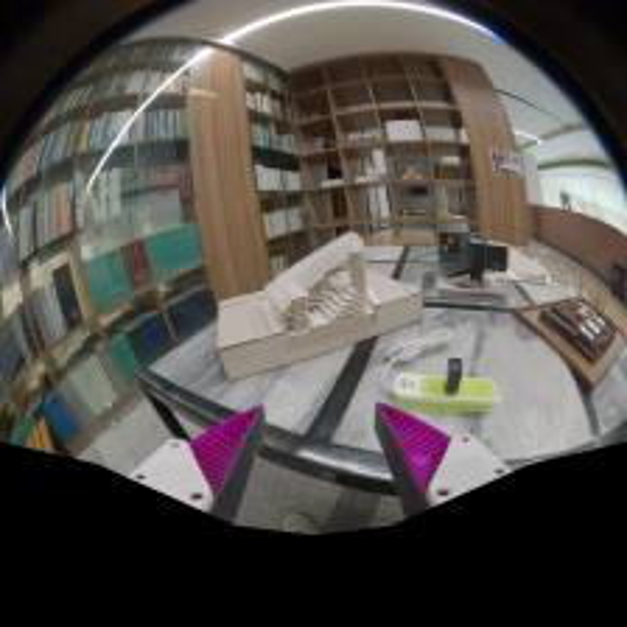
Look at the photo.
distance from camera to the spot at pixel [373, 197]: 224 in
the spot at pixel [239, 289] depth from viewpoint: 79 in
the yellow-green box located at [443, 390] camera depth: 14 in
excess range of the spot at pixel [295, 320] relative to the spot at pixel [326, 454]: 8 in
